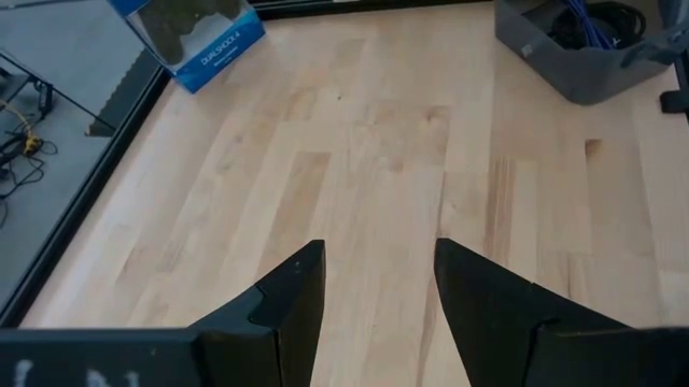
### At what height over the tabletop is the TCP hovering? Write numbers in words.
Twenty-four centimetres.

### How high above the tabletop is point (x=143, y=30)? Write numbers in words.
Eleven centimetres.

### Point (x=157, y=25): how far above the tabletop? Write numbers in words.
Eleven centimetres.

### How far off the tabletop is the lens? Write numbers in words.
Thirty-four centimetres.

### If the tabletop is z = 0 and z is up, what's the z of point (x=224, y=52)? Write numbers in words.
Two centimetres.

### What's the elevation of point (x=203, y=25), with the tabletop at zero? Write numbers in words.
Seven centimetres.

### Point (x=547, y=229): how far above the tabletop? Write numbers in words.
Zero centimetres.

